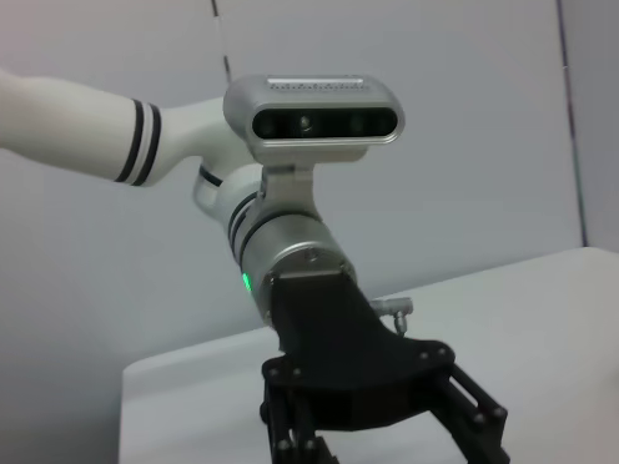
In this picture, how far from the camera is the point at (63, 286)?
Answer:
865 millimetres.
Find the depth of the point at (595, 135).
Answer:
918 millimetres.
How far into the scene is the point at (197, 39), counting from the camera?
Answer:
861 millimetres.
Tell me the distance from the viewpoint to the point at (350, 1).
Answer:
887 millimetres.
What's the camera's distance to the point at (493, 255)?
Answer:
972 millimetres.
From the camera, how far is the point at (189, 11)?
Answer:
854 millimetres.
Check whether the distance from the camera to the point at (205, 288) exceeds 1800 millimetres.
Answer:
No.
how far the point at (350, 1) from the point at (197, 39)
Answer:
182 millimetres.
